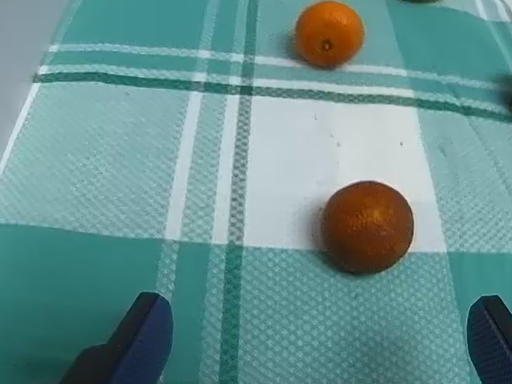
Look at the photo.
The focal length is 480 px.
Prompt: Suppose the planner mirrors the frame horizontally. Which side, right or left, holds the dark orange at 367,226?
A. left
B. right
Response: A

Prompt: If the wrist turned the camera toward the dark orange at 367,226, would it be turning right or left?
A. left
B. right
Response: B

